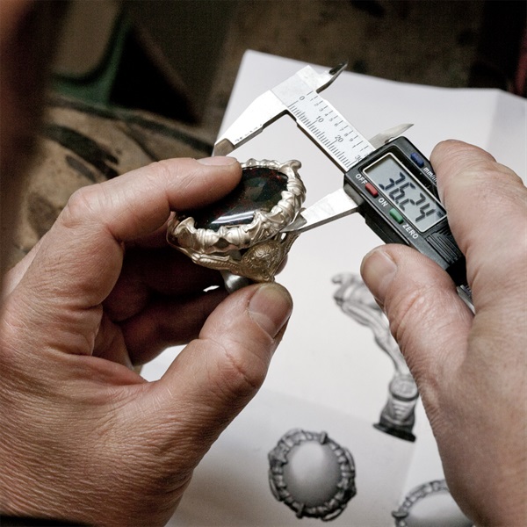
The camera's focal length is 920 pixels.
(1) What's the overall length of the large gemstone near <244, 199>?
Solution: 3.5 cm
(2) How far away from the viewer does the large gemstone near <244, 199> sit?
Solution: 31.8 cm
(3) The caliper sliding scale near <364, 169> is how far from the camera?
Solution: 32.5 cm
